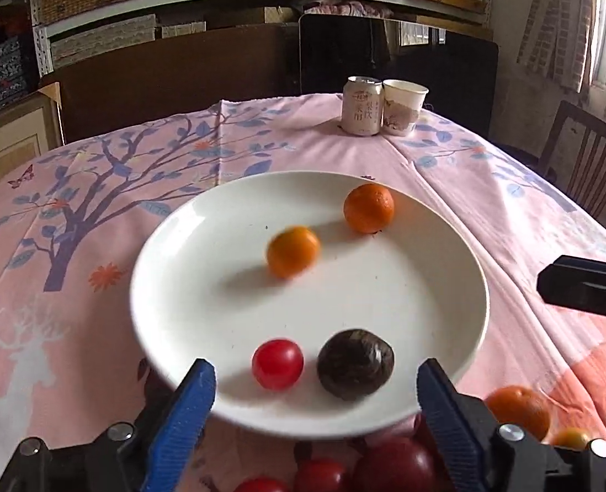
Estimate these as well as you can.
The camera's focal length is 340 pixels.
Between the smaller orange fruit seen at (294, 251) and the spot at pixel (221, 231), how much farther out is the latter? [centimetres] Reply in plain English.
How much farther the spot at pixel (221, 231) is than the smaller orange fruit seen at (294, 251) from the camera: 4.9 cm.
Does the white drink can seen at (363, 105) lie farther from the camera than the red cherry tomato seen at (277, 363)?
yes
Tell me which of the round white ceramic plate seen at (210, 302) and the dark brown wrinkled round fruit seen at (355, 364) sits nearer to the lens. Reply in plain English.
Checking the round white ceramic plate seen at (210, 302) against the dark brown wrinkled round fruit seen at (355, 364), the one with less depth is the dark brown wrinkled round fruit.
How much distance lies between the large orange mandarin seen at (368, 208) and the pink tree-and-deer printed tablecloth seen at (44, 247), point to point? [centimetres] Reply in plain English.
In the real scene, the large orange mandarin seen at (368, 208) and the pink tree-and-deer printed tablecloth seen at (44, 247) are separated by 34.3 cm, point to point.
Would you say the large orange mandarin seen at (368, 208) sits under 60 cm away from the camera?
yes
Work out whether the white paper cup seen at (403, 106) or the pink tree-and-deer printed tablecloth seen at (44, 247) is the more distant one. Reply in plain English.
Between the white paper cup seen at (403, 106) and the pink tree-and-deer printed tablecloth seen at (44, 247), the more distant from the lens is the white paper cup.
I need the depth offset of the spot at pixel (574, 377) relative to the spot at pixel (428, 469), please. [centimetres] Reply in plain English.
The difference in camera distance, the spot at pixel (574, 377) minus the spot at pixel (428, 469), is 6.1 cm.
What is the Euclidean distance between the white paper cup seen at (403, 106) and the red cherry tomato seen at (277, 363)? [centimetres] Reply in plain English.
Straight-line distance, the white paper cup seen at (403, 106) to the red cherry tomato seen at (277, 363): 45.8 cm.
